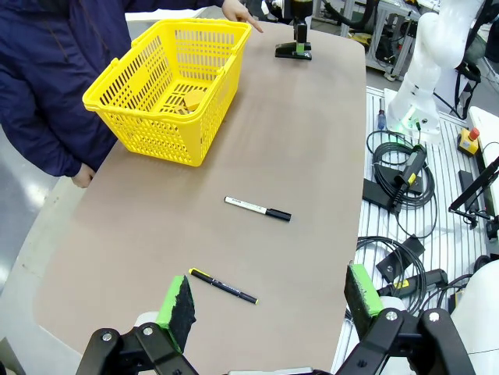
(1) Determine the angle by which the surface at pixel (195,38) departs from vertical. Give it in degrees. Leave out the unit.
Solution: 10
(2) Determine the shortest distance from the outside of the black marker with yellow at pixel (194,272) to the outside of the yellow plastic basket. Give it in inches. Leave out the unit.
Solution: 7.7
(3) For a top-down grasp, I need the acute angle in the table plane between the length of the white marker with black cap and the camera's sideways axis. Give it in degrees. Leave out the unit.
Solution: 18
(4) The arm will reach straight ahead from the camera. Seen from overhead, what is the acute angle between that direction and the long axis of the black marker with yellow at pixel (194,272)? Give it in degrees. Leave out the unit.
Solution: 66
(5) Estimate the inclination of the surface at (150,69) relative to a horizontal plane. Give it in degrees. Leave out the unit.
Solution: 84
